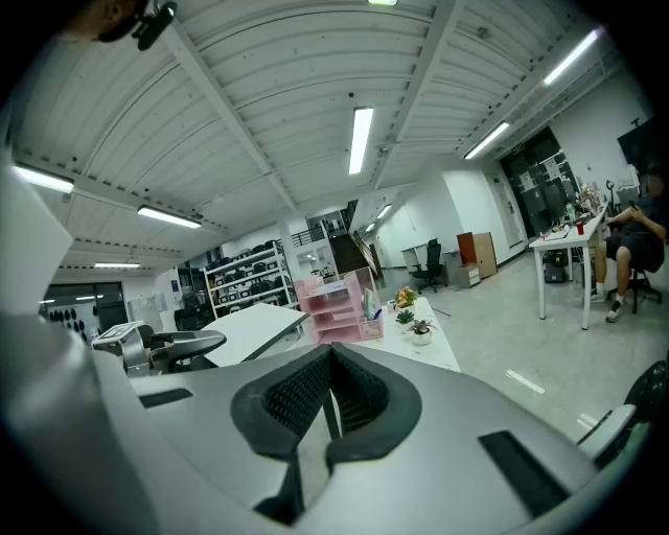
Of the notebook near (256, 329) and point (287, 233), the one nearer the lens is the notebook near (256, 329).
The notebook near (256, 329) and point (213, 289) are 4.16 m apart.
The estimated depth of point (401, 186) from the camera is 3.53 m.
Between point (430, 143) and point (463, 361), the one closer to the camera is point (463, 361).
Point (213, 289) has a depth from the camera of 3.28 m.
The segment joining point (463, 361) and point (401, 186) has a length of 3.82 m.
